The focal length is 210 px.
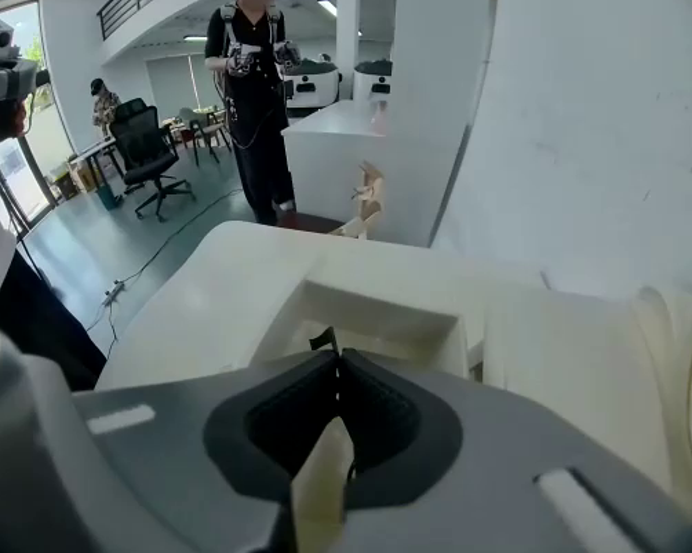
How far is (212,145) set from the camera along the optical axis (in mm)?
2664

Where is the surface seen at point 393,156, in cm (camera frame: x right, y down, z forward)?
(16.6, -40.8, 63.5)

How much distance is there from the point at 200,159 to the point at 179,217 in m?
1.595

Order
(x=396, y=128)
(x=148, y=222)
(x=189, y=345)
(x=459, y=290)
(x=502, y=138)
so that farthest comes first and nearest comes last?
1. (x=148, y=222)
2. (x=396, y=128)
3. (x=502, y=138)
4. (x=459, y=290)
5. (x=189, y=345)

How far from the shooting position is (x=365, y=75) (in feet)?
4.334

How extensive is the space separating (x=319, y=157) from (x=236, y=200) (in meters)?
1.456

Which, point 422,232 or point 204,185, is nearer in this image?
point 422,232

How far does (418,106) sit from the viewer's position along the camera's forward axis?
1.617 feet

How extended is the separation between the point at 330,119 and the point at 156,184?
198.0 cm

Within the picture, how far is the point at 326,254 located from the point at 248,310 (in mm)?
106

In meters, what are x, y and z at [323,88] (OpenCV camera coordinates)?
(-0.200, -1.675, 1.439)

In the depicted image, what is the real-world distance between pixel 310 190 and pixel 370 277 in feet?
2.346

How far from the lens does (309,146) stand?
2.200 ft

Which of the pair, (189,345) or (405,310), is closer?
(405,310)

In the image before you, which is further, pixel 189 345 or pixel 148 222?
pixel 148 222

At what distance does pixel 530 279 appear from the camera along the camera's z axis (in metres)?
0.223

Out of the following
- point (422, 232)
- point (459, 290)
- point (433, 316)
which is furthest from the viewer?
point (422, 232)

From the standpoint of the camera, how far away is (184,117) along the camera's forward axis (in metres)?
1.838

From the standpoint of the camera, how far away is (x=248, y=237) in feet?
0.861

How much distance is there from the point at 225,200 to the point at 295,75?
1.336 m

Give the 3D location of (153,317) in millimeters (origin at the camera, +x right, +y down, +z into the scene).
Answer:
(-214, 52, 184)

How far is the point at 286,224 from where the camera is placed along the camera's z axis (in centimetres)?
87.2

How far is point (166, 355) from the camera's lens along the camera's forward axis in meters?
0.161
